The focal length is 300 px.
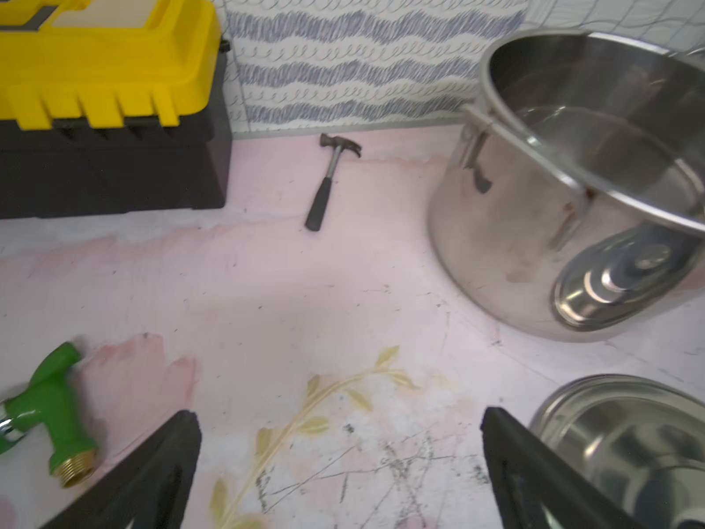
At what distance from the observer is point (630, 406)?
28.2 cm

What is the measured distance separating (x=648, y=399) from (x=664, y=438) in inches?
1.24

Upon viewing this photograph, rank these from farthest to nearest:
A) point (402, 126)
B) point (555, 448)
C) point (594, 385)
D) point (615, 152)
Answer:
point (402, 126) > point (615, 152) > point (594, 385) > point (555, 448)

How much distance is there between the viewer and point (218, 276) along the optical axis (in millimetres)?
316

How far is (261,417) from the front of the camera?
251 mm

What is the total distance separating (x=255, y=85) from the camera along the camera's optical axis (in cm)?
41.9

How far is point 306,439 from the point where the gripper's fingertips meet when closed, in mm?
176

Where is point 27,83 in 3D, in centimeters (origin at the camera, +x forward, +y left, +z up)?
(20.7, 24.3, 12.7)

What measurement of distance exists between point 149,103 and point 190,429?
0.804 feet

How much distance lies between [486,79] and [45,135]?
1.206 feet

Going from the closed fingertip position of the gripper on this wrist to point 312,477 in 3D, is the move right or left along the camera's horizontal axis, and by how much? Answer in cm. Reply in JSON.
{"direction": "left", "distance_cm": 2.8}

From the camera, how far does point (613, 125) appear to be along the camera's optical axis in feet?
1.17

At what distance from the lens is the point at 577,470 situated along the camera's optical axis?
9.77 inches

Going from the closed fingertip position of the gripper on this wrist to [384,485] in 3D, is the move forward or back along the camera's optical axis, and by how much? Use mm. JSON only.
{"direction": "forward", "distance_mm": 140}

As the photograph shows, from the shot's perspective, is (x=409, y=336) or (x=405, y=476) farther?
(x=409, y=336)

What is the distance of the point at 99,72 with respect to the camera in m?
0.21

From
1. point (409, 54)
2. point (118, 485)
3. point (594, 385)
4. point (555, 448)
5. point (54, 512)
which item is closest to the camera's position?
point (118, 485)

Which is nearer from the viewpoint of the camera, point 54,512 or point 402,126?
point 54,512

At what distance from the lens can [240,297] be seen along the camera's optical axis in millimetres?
305

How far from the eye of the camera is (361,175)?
1.370ft

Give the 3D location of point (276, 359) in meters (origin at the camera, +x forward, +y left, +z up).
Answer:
(0.277, 0.071, -0.083)

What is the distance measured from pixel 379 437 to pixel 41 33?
389 mm

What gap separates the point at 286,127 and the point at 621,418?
526 millimetres

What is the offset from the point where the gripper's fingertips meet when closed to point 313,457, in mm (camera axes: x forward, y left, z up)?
(144, 27, -97)

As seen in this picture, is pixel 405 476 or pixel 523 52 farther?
pixel 523 52

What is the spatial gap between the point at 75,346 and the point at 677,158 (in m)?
0.63

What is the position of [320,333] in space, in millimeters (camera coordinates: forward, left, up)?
(294, 32, -63)
